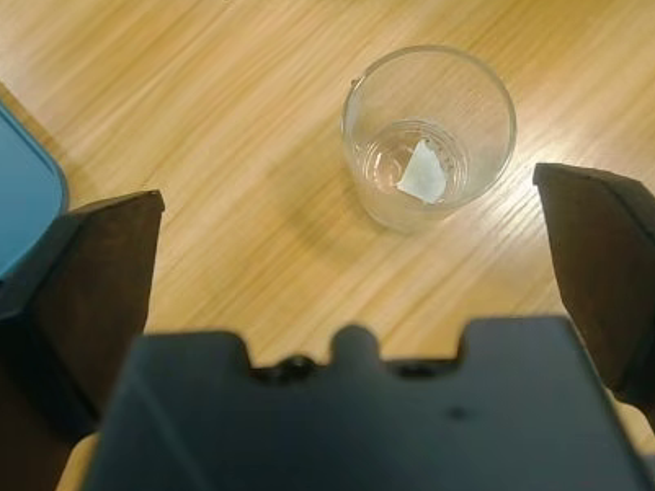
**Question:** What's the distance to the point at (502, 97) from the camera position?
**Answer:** I'd estimate 20.2 cm.

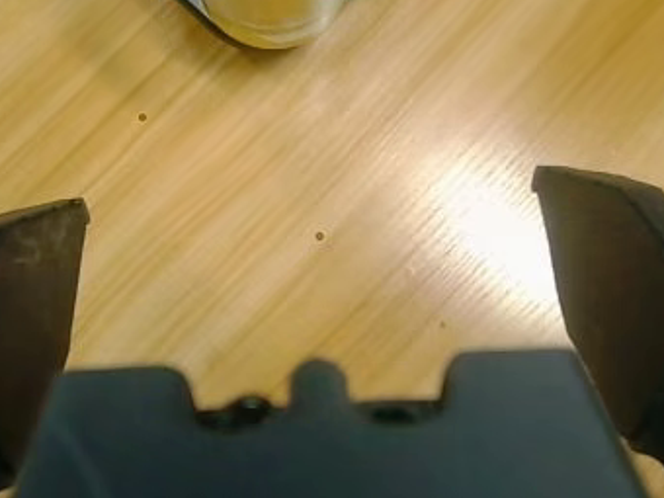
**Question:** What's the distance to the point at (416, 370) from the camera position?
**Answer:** I'd estimate 26.9 cm.

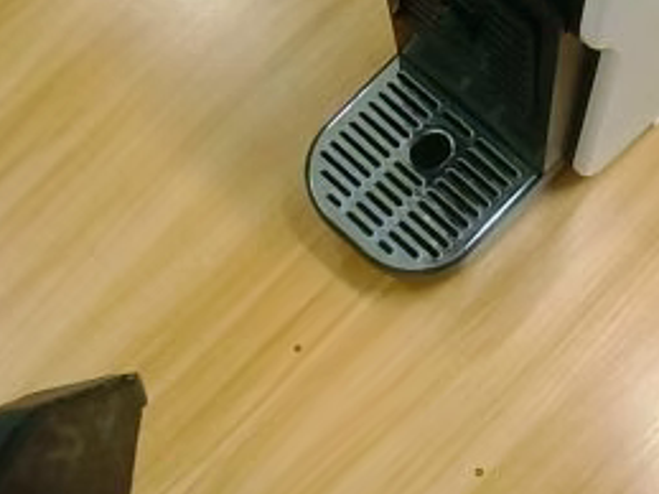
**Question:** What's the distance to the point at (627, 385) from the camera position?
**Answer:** I'd estimate 31.0 cm.

